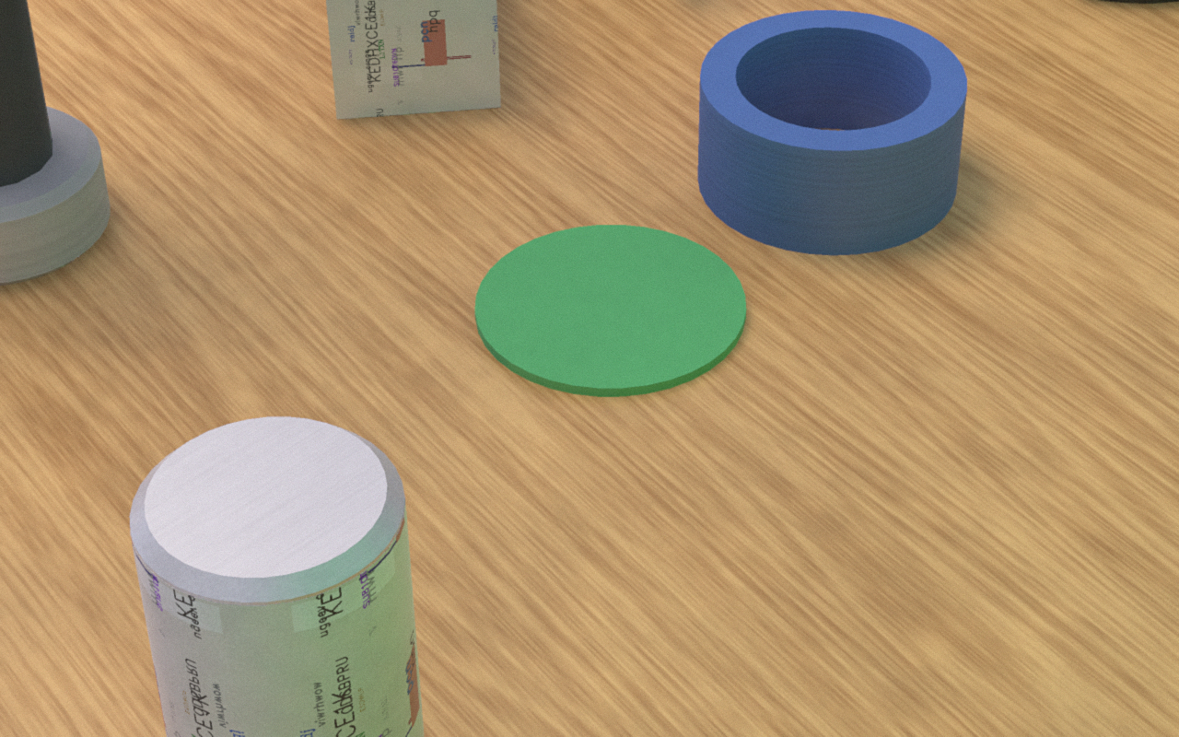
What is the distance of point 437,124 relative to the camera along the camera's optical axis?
98.1 centimetres

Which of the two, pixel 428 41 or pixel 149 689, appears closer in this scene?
pixel 149 689

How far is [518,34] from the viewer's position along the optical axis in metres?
1.037

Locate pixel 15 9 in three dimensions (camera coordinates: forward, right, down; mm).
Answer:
(854, -208, -130)

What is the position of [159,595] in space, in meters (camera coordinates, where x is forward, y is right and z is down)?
(0.554, -0.101, 0.053)

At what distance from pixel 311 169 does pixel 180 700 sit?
16.27 inches

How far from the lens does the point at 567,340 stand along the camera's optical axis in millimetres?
859

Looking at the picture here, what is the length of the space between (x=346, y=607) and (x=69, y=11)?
1.890 ft

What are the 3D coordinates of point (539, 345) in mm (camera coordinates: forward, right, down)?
(858, -18, -9)

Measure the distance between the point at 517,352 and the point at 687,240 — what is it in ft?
0.307

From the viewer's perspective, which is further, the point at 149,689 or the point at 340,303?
the point at 340,303

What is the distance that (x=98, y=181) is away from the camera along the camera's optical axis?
0.905 metres

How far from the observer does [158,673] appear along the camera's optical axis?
58.2 cm

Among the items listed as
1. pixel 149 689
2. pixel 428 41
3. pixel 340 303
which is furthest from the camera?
pixel 428 41

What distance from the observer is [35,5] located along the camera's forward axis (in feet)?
3.484

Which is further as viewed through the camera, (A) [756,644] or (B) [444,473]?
(B) [444,473]

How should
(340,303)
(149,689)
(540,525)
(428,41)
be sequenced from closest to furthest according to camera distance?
(149,689)
(540,525)
(340,303)
(428,41)

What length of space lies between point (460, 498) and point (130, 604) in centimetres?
11.6

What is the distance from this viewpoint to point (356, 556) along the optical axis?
0.550 metres

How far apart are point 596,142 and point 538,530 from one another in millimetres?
236

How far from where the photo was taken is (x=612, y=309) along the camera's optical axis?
0.874 m

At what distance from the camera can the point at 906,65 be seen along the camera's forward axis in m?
0.937

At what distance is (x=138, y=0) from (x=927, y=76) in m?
0.368
